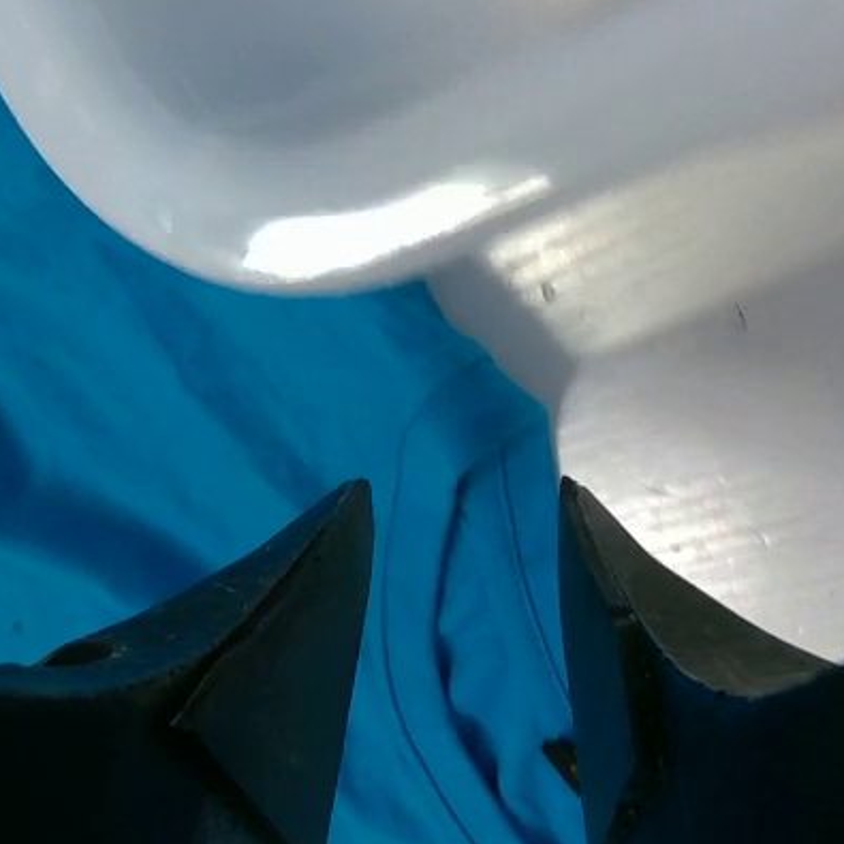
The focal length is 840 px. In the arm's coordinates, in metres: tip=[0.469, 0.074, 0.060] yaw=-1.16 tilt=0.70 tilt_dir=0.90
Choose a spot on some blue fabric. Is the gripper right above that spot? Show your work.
Blue fabric: at (50, 426)
Spot straight below the gripper: (542, 434)
Offset right in the picture ≈ -0.148 m
Offset up in the picture ≈ -0.013 m
Picture right, in the arm's axes = (cos(yaw), sin(yaw)) = (cos(-1.16), sin(-1.16)) = (0.399, -0.917)
Picture up, in the arm's axes = (-sin(yaw), cos(yaw)) = (0.917, 0.399)
Move = offset right · picture right + offset up · picture up = -0.148 · (0.399, -0.917) + (-0.013) · (0.917, 0.399) = (-0.071, 0.131) m
Goal = tip + move = (0.469, 0.074) + (-0.071, 0.131) = (0.398, 0.205) m
Length of the move = √((-0.071)² + 0.131²) = 0.149 m
Lined up (within 0.02 m)? 0.149 ≥ 0.02, so no
